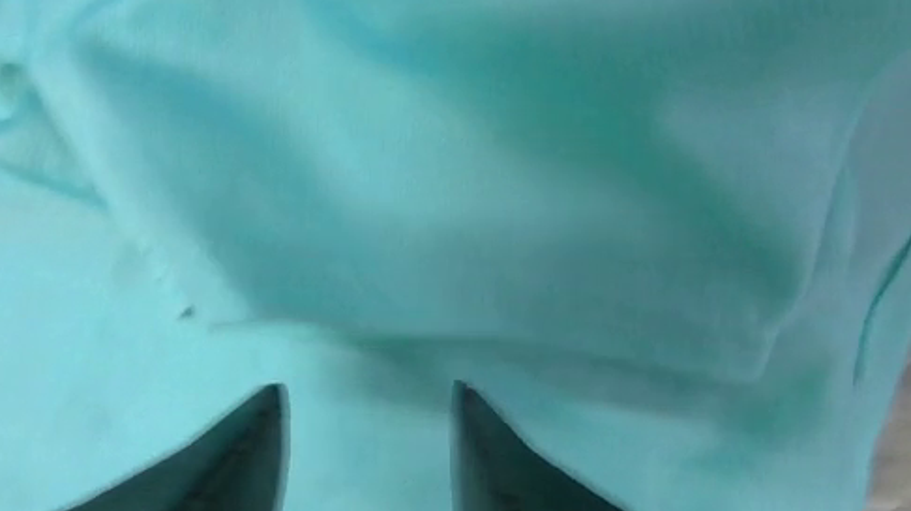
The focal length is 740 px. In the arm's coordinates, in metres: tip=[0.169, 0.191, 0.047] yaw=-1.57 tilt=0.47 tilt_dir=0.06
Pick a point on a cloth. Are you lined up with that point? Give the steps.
Cloth: at (593, 145)
Going straight down, the gripper lands at: (378, 327)
Error right in the image ≈ 0.046 m
Error up in the image ≈ 0.047 m
Image right, in the arm's axes = (cos(yaw), sin(yaw)) = (cos(-1.57), sin(-1.57)) = (0.001, -1.000)
Image up, in the arm's axes = (-sin(yaw), cos(yaw)) = (1.000, 0.001)
Move = error right × image right + error up × image up = 0.046 × (0.001, -1.000) + 0.047 × (1.000, 0.001) = (0.047, -0.046) m
Target = tip + move = (0.169, 0.191) + (0.047, -0.046) = (0.216, 0.145) m
Length of the move = √(0.047² + (-0.046)²) = 0.066 m
Lined up (within 0.02 m)? 0.066 ≥ 0.02, so no
